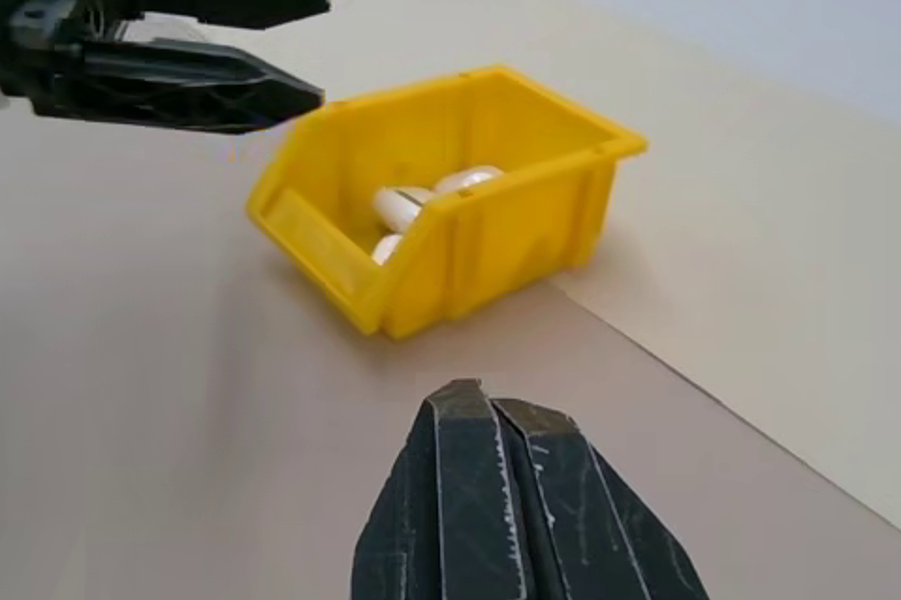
The length of the bin at pixel 506,232 is about 17.1 cm.
The estimated width of the bin at pixel 506,232 is 11.7 cm.
The bin at pixel 506,232 sits 34.6 cm from the camera.
